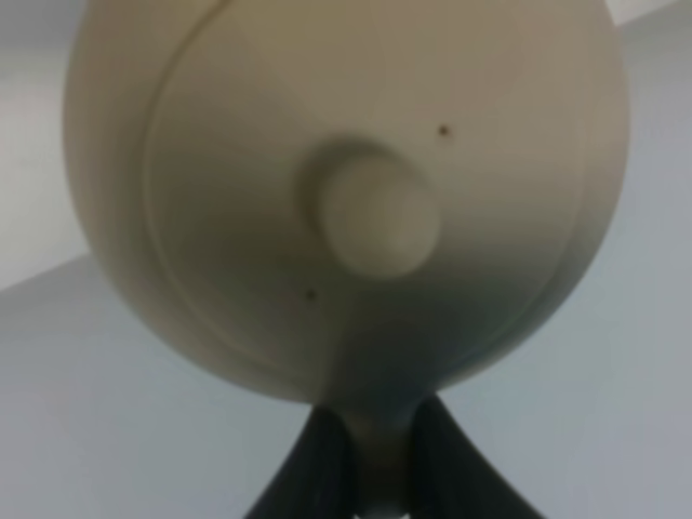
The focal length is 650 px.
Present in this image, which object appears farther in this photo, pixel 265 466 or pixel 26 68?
pixel 265 466

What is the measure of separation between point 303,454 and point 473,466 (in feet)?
0.080

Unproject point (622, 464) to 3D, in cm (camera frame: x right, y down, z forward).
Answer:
(16.4, 11.8, 38.8)

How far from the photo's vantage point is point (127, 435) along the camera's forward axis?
39.9 cm

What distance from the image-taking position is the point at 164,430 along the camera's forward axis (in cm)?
40.1

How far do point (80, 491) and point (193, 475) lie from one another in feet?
0.218

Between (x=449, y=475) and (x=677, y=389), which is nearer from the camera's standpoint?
(x=449, y=475)

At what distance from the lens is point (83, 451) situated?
39.7 cm

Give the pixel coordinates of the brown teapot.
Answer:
(346, 195)

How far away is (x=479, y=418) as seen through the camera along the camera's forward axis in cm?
39.0

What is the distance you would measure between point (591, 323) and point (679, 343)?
53 mm

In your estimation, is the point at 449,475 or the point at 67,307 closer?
the point at 449,475

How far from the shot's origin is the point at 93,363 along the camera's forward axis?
1.324ft

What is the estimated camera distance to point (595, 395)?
387mm

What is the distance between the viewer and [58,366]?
1.315ft

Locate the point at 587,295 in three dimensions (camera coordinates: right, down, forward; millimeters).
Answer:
(143, 19, 385)

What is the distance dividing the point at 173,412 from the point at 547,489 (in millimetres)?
229

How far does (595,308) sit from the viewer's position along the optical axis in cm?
38.6
